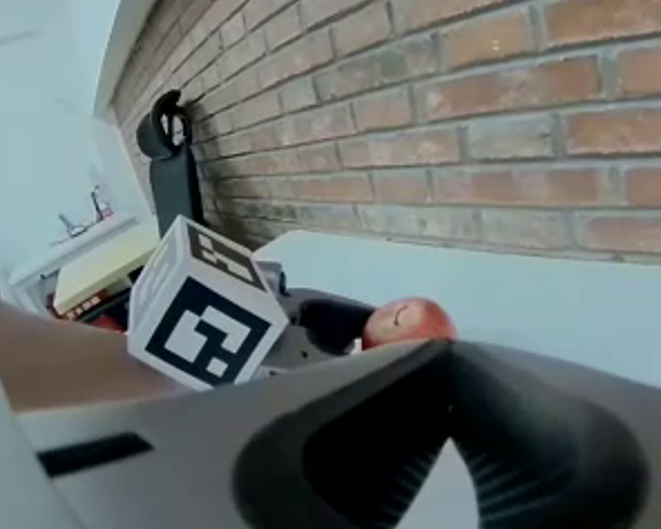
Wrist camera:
The image puts point column 624, row 342 at a depth of 22.3 cm.
From the look of it, point column 581, row 253 is 32.3 cm from the camera.
The camera is separated from point column 278, row 273 by 26.0 cm.
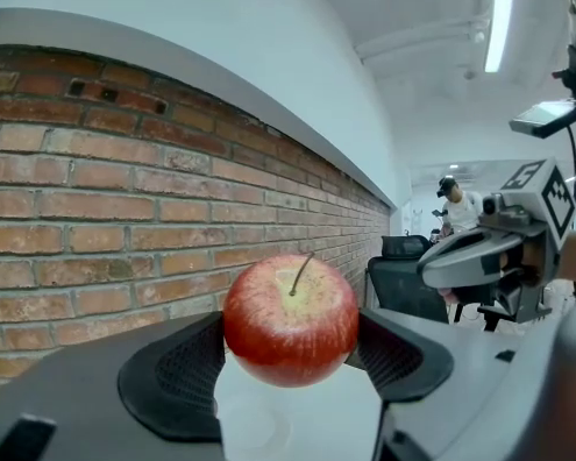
The image puts point column 426, row 150 at a depth of 247.4 cm.
From the look of it, point column 355, row 186 is 125.5 cm from the camera.
The camera is separated from point column 220, row 153 by 42.5 cm.
